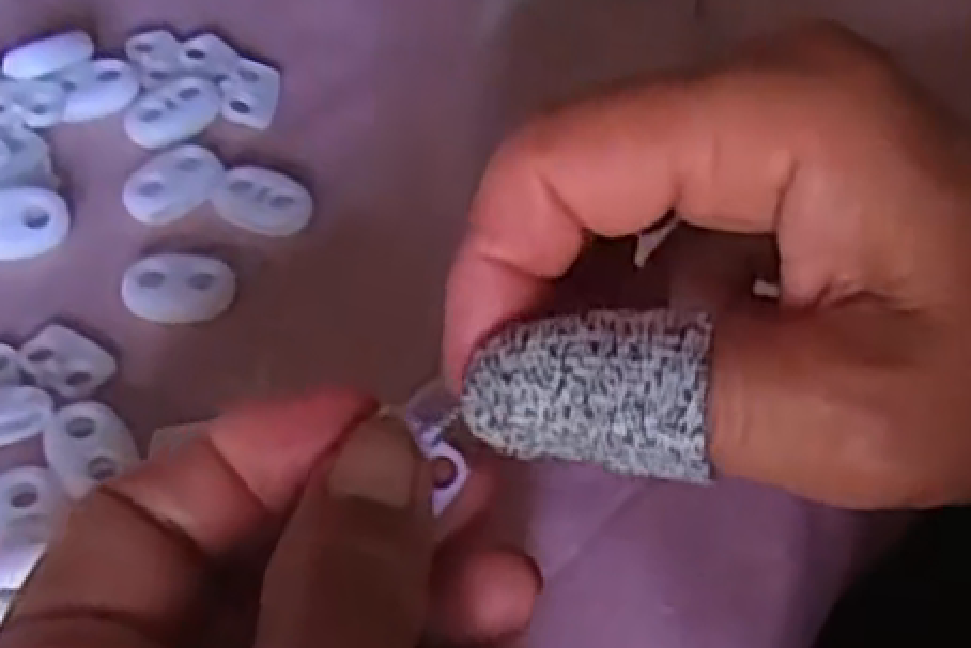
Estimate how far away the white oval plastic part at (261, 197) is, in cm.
29.3
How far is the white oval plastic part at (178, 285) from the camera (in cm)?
27.7
